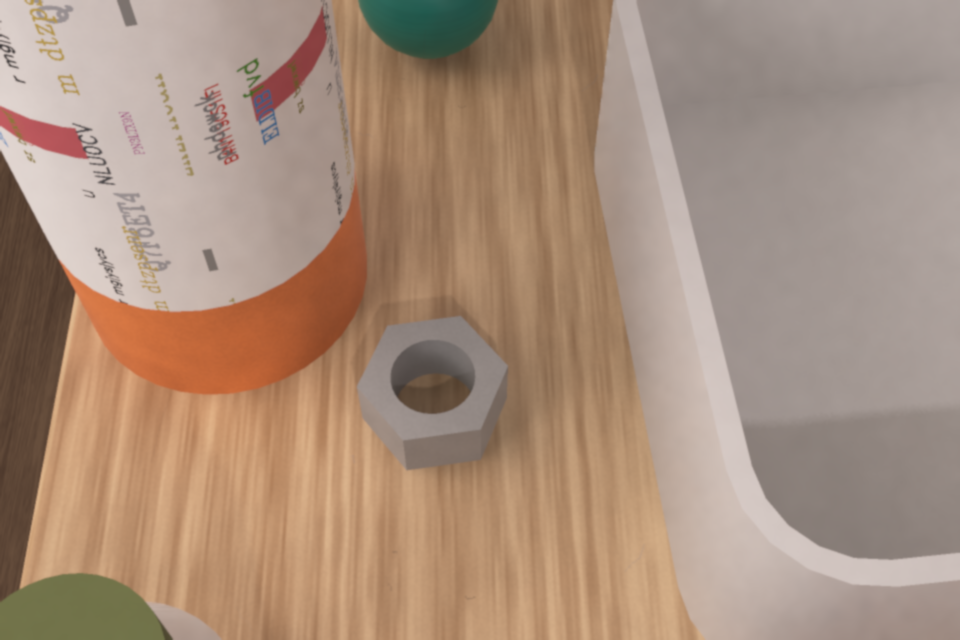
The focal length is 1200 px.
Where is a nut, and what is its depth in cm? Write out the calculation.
Position in the image: (425, 357)
Edge pixels: (360, 403), (506, 382)
Size in the image = √((506 - 360)² + (403 - 382)²) = 148 px
Real size ≈ 3.6 cm
Distance from the camera = focal length · real size / size in the image = 1200 · 3.6 / 148 = 29.2 cm
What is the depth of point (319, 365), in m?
0.311
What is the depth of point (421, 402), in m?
0.306
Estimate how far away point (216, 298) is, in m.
0.270
